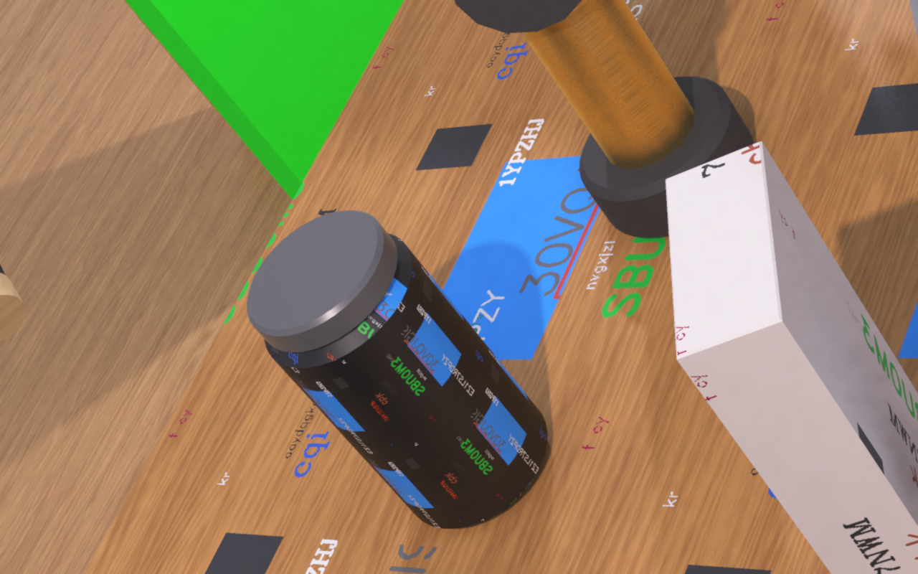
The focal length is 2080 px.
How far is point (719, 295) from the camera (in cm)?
69.5
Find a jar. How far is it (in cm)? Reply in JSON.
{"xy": [397, 369], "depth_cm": 87.9}
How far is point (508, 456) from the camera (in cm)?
92.8
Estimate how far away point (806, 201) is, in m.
0.976
